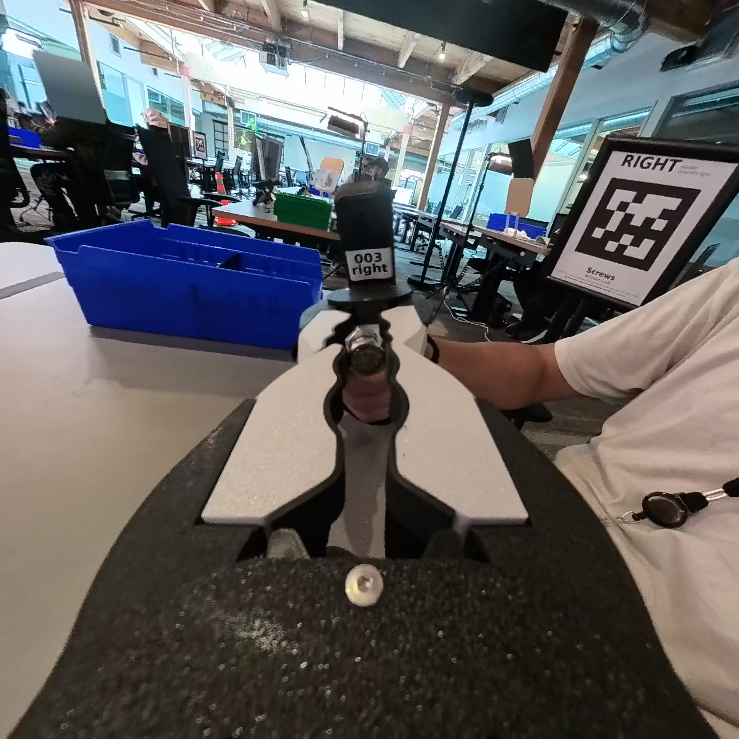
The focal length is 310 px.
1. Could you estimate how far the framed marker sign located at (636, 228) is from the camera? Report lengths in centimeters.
65.2cm.
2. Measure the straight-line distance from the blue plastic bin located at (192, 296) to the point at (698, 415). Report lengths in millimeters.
562mm.
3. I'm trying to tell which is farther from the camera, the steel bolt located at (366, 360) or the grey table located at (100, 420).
The grey table.
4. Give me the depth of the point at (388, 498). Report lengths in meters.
0.077m.
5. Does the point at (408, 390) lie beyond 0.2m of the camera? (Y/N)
N.
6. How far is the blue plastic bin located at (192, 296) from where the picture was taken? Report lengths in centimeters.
37.5cm.
